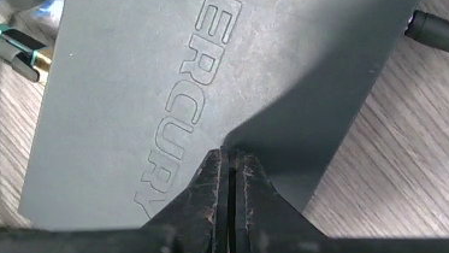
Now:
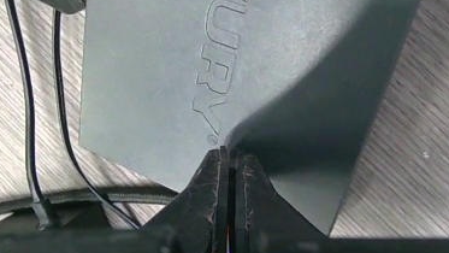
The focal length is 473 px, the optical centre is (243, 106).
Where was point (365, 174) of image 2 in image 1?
out of view
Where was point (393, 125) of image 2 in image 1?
hidden
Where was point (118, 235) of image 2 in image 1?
on the gripper
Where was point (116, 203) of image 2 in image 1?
hidden
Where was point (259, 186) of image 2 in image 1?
on the gripper
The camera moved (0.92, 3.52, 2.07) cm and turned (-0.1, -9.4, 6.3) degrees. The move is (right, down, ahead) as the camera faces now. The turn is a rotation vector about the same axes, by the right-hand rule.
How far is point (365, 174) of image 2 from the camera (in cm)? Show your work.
Match in image 1: out of view, so can't triangulate
Estimated depth: about 16.4 cm
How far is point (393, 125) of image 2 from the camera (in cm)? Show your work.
Match in image 1: hidden, so can't triangulate
Estimated depth: about 15.4 cm
